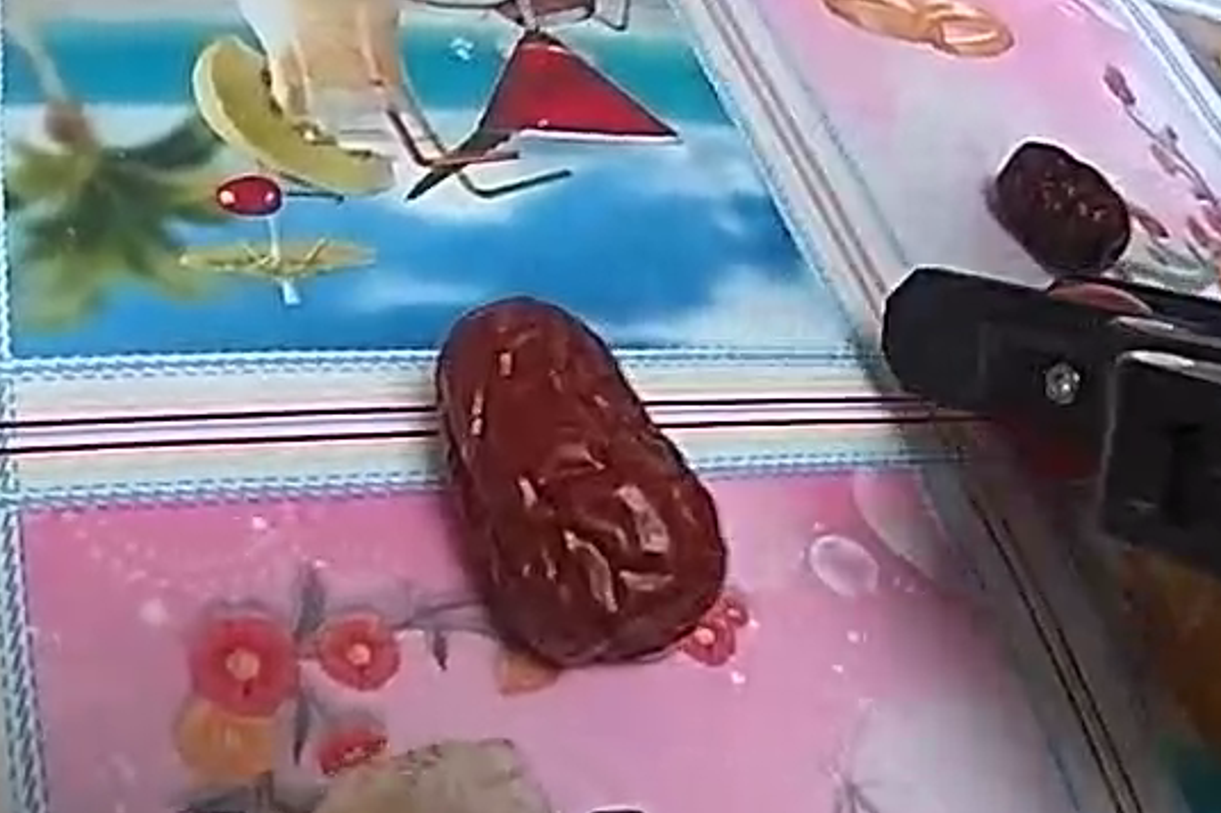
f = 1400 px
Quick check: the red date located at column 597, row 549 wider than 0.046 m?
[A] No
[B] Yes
[A]
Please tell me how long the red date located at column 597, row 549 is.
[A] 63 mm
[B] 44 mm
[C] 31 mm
[B]
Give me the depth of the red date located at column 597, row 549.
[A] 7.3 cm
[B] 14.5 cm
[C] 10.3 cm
[B]
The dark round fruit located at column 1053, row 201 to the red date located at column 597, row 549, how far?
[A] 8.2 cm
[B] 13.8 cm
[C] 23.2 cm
[B]
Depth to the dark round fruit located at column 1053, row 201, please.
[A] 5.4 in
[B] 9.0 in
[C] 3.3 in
[B]
